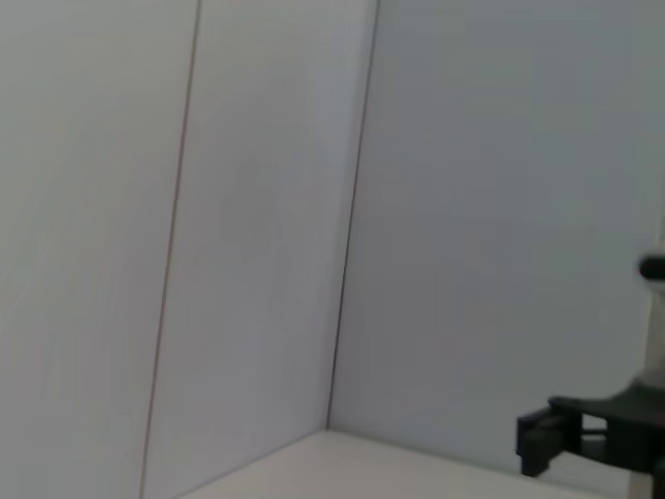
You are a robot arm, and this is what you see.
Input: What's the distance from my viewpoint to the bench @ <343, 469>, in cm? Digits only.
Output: 74.2
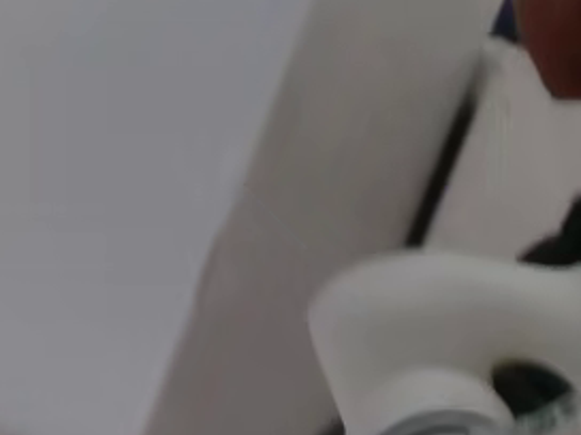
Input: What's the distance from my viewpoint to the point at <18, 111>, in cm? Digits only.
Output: 72.6
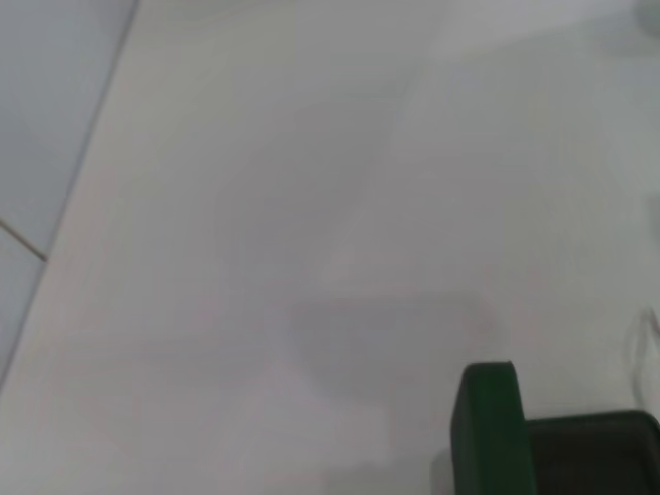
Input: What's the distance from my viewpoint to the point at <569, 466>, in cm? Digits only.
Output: 25.5
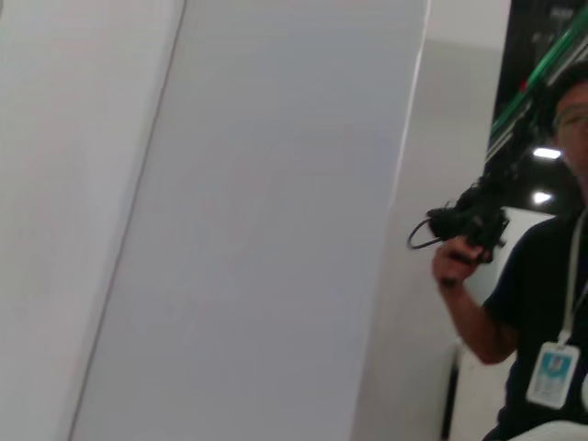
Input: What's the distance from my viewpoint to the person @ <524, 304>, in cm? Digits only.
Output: 109.0
